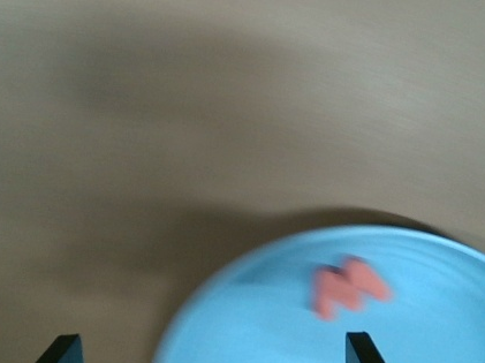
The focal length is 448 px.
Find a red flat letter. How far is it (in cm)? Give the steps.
Location: (348, 287)
Endpoints: (312, 297), (378, 274)
Span in the image = √((378 − 312)² + (297 − 274)²) = 70 px
Actual span ≈ 3.3 cm
Depth = focal length × actual span ÷ span in the image = 448 × 3.3 ÷ 70 = 21.1 cm
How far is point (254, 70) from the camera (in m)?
0.200
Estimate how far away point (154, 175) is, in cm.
21.3
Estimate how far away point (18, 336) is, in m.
0.237
